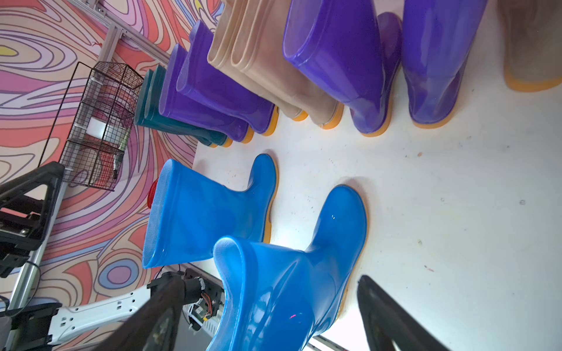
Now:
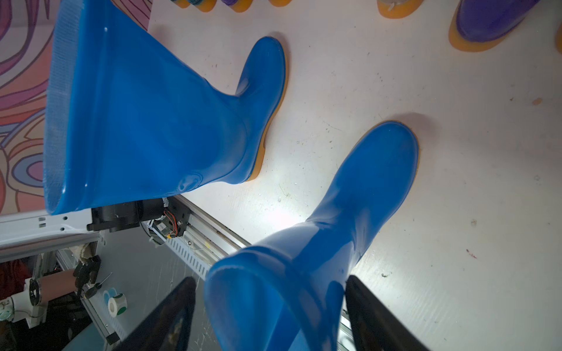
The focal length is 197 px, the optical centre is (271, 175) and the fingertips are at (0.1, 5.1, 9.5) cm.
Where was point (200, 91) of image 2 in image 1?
[221, 192]
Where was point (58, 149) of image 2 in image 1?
[152, 233]
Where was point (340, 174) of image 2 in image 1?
[316, 224]
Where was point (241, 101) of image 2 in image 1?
[248, 193]
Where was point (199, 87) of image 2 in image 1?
[220, 190]
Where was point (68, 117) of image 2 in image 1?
[159, 217]
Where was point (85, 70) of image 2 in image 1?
[169, 193]
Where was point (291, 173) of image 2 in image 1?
[291, 236]
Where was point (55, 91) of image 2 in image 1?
[154, 205]
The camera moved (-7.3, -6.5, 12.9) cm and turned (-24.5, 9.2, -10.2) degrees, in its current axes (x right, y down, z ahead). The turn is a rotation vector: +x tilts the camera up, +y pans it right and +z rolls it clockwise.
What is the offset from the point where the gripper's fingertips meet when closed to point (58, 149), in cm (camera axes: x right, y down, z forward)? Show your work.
In image 1: (152, 233)
Lens distortion: small
Without the rotation = (152, 233) rotated by (24.5, -9.2, 10.2) degrees = (104, 121)
Parallax in x = 104 - 58 = 46 px
Pixels from centre = 104 - 271 = -167 px
Depth = (focal length * move right - pixels from centre * move ahead) / parallax = (197 * (-7.3) - (-167) * 12.9) / 46 = (-1438.1 - (-2154.3)) / 46 = 716.2 / 46 = 15.6 cm
Right of the camera = (x - centre x) * depth / focal length = (58 - 271) * 15.6 / 197 = -16.9 cm
Down from the camera = (y - centre y) * depth / focal length = (149 - 175) * 15.6 / 197 = -2.1 cm
From the fingertips = (right, down, depth) - fingertips = (-16.9, -2.1, 15.6) - (0.1, 5.1, 9.5) = (-17.0, -7.2, 6.1) cm
If I closed now, would that point be between the fingertips? no
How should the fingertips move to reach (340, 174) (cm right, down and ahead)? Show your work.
In image 1: (316, 224)
Lens distortion: small
Without the rotation = (316, 224) rotated by (24.5, -9.2, 10.2) degrees = (281, 143)
Parallax in x = 281 - 340 = -59 px
Pixels from centre = 281 - 271 = 10 px
Depth = (focal length * move right - pixels from centre * move ahead) / parallax = (197 * (-7.3) - 10 * 12.9) / (-59) = (-1438.1 - 129) / (-59) = -1567.1 / (-59) = 26.6 cm
Right of the camera ≈ 9.4 cm
Down from the camera ≈ 0.0 cm
From the fingertips = (right, down, depth) - fingertips = (9.4, 0.0, 26.6) - (0.1, 5.1, 9.5) = (9.3, -5.1, 17.1) cm
If I closed now, would that point be between the fingertips? no
